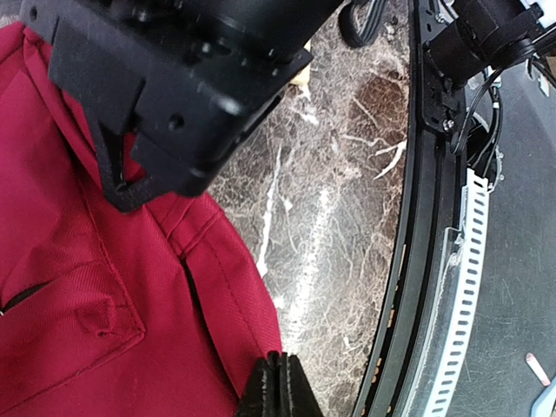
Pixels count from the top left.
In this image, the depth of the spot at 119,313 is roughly 0.128 m.
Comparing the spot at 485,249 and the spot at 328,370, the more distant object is the spot at 485,249.
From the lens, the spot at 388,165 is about 0.254 m away.
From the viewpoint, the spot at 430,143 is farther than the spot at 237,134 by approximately 0.218 m.
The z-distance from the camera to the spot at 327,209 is 0.235 m.
